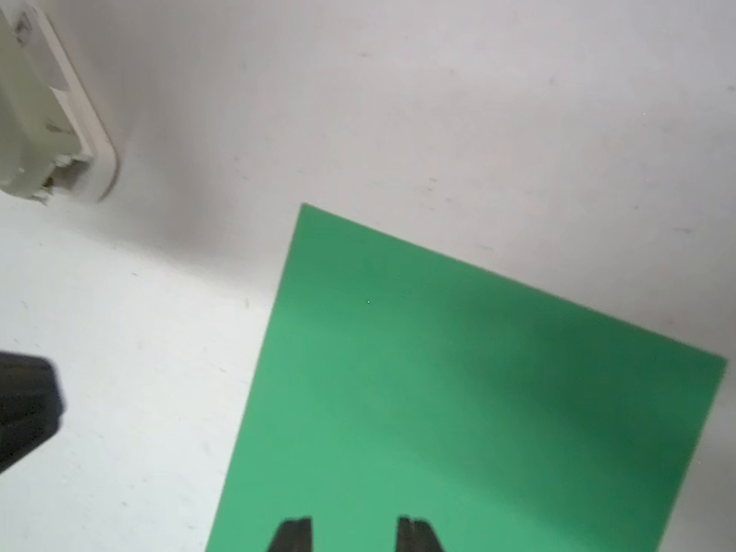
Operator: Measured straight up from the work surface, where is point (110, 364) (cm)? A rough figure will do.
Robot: 0
